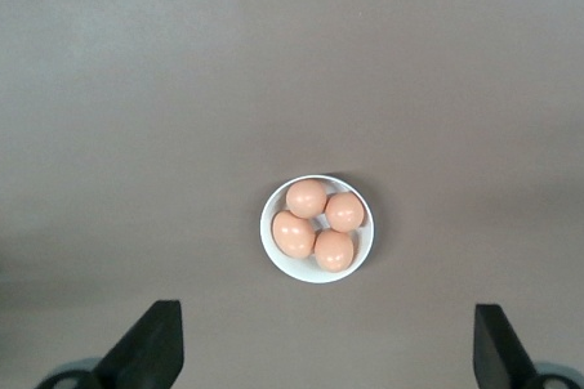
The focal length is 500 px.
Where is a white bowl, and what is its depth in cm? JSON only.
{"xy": [303, 269], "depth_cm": 53.5}
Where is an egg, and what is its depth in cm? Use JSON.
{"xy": [294, 235], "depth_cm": 52.1}
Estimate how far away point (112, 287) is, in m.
0.587
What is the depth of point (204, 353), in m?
0.600
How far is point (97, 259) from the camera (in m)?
0.581
